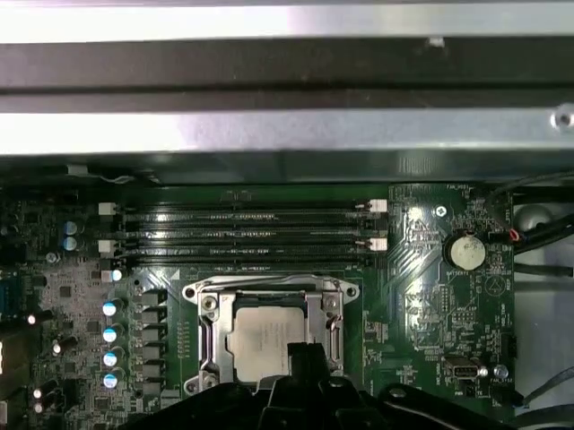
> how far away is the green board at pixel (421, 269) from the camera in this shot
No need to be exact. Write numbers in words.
twenty-one centimetres
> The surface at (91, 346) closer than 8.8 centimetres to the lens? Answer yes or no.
no
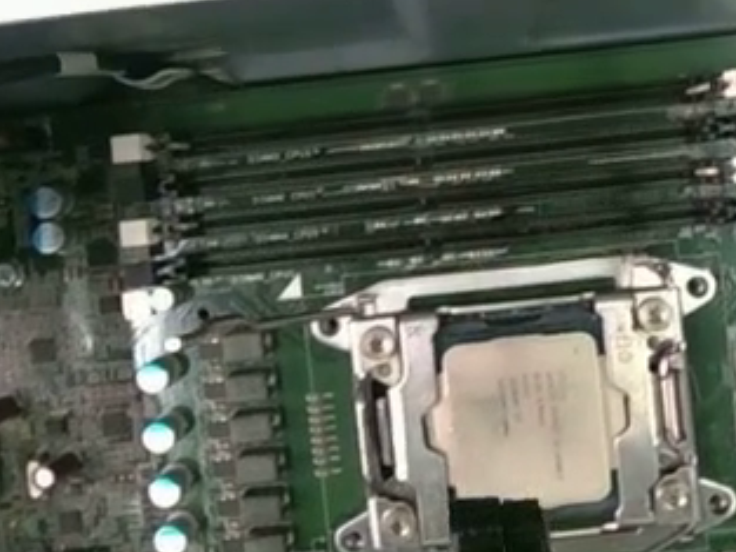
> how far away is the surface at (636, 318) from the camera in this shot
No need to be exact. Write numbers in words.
twenty-three centimetres
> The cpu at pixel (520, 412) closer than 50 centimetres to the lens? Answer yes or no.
yes
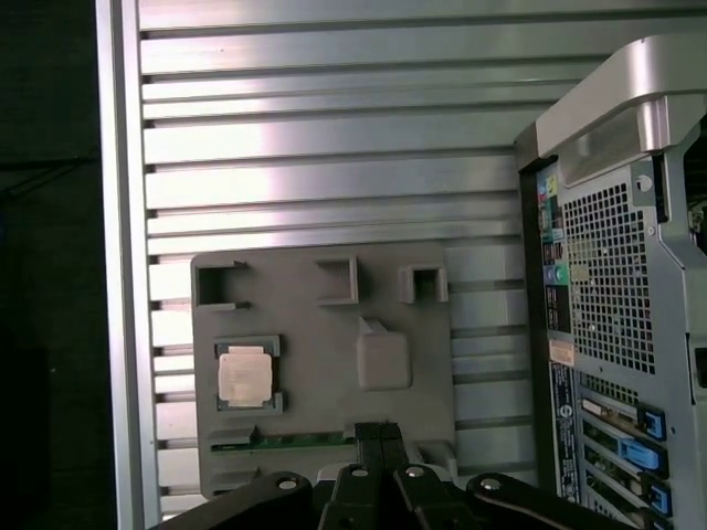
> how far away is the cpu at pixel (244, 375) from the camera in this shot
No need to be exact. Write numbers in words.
thirty-six centimetres
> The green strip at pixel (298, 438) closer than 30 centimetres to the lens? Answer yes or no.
no
